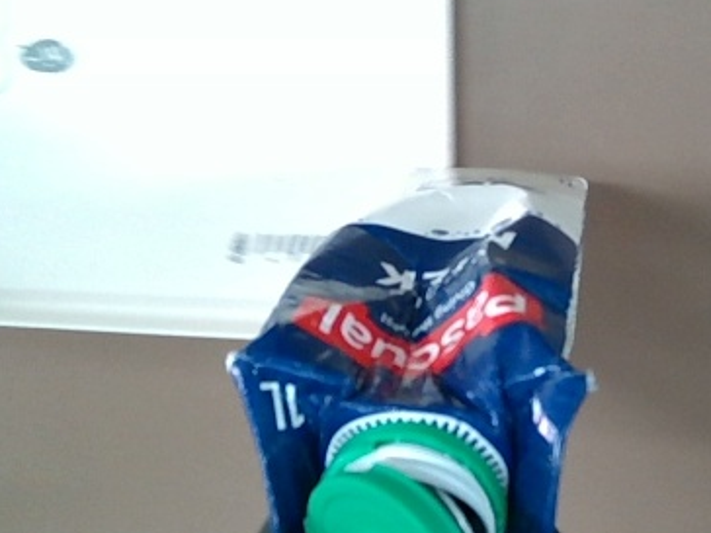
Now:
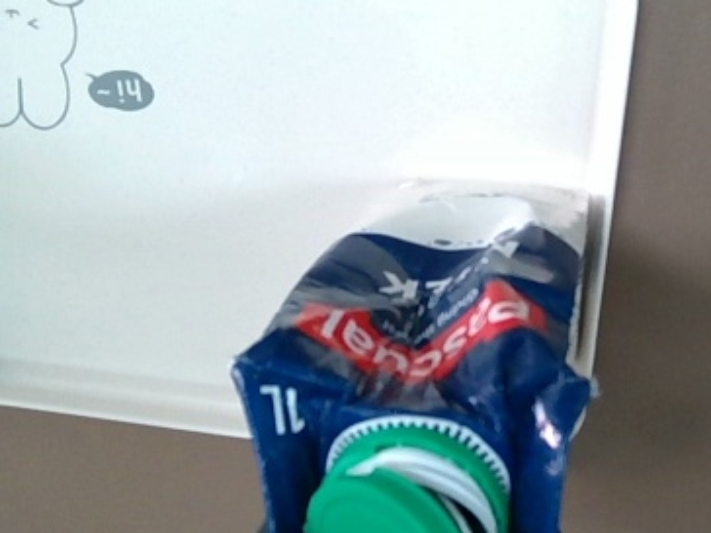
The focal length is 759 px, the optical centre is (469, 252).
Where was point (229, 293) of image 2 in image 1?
[158, 218]
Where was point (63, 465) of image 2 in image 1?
[49, 372]
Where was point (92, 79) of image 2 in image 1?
[22, 49]
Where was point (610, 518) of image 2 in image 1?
hidden
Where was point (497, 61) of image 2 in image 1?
[344, 2]
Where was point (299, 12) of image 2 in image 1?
out of view
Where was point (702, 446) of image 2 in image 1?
hidden
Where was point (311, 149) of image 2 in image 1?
[205, 91]
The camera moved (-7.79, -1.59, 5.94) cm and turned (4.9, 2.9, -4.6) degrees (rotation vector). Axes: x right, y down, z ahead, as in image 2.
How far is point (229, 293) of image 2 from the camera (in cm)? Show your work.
Same point in image 1: (158, 218)
Lens distortion: small
Corrected for the turn = (158, 218) rotated by (-4.9, -2.9, 4.6) degrees = (114, 256)
Shift in x = 114 - 229 = -115 px
Pixels from centre = 114 - 469 = -355 px
Depth = (focal length · move right - pixels from centre · move ahead) / shift = (759 · (-7.79) - (-355) · 5.94) / (-115) = (-5912.61 - (-2108.7)) / (-115) = -3803.91 / (-115) = 33.1 cm
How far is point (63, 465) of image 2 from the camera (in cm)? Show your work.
Same point in image 1: (49, 372)
Lens distortion: small
Corrected for the turn = (49, 372) rotated by (-4.9, -2.9, 4.6) degrees = (-21, 407)
Shift in x = -21 - 63 = -84 px
Pixels from centre = -21 - 469 = -490 px
Depth = (focal length · move right - pixels from centre · move ahead) / shift = (759 · (-7.79) - (-490) · 5.94) / (-84) = (-5912.61 - (-2910.6)) / (-84) = -3002.01 / (-84) = 35.7 cm
